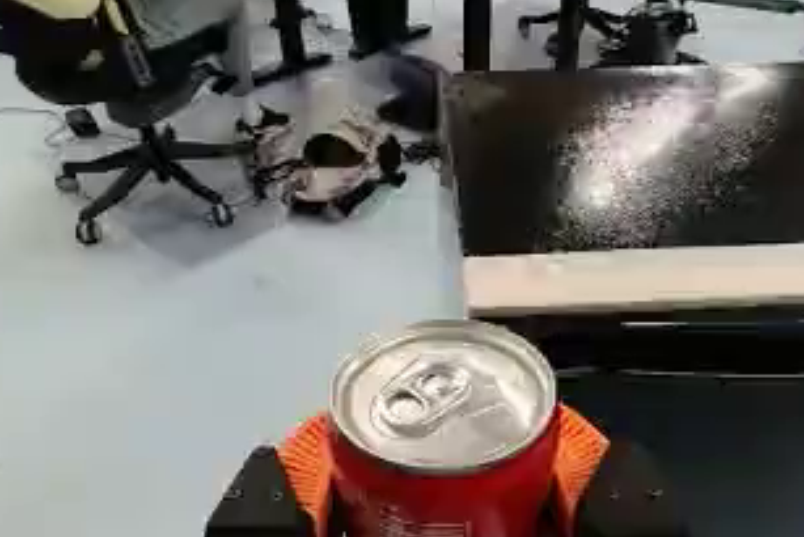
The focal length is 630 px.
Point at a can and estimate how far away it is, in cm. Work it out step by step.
Location: (441, 407)
Edges: (344, 512), (540, 512)
Apparent size = 540 − 344 = 196 px
True size ≈ 4.6 cm
Depth = focal length × true size ÷ apparent size = 630 × 4.6 ÷ 196 = 14.8 cm
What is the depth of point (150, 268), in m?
1.78
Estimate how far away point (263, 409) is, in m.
1.36
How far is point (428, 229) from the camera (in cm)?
193.2
